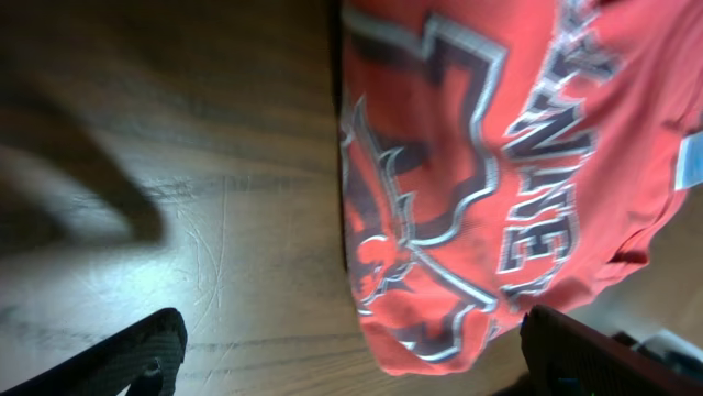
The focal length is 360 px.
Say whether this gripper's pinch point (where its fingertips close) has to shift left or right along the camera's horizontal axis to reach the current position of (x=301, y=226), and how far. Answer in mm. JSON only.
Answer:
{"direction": "left", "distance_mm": 19}

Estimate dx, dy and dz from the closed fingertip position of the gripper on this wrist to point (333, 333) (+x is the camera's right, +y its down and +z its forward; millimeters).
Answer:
(-9, 31, 76)

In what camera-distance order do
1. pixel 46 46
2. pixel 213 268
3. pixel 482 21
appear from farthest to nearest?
pixel 213 268
pixel 482 21
pixel 46 46

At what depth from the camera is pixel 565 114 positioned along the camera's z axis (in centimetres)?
12.9

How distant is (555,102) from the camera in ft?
0.41

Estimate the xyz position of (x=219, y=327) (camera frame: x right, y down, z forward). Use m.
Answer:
(-0.051, 0.049, 0.134)

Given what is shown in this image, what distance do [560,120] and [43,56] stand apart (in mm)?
153

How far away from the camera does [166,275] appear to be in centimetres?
11.5

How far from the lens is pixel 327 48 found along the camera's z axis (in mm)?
113

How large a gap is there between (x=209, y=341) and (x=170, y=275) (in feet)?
0.11

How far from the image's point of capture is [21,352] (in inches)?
3.99

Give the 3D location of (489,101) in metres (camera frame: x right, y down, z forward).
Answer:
(0.042, -0.030, 0.110)

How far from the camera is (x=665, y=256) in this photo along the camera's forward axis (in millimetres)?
463

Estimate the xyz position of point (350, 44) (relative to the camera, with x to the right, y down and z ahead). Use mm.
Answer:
(-1, -46, 107)

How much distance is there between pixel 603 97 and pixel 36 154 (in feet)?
0.60

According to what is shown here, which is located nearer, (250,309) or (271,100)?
(271,100)

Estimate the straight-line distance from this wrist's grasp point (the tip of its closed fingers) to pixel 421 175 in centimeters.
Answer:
5.3

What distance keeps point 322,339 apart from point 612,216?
15.3cm

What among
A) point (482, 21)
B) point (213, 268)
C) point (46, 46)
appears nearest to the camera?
point (46, 46)

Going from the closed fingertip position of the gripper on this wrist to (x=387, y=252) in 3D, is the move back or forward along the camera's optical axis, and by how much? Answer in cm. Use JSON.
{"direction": "forward", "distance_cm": 4.1}

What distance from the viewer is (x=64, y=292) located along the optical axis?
10.1 cm

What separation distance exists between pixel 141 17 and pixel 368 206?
0.09 m

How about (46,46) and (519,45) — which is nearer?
(46,46)

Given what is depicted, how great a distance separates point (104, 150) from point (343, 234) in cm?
8.7

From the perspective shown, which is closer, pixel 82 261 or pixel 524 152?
pixel 82 261

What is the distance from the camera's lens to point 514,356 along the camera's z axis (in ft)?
1.04

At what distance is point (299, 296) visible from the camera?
0.15 metres
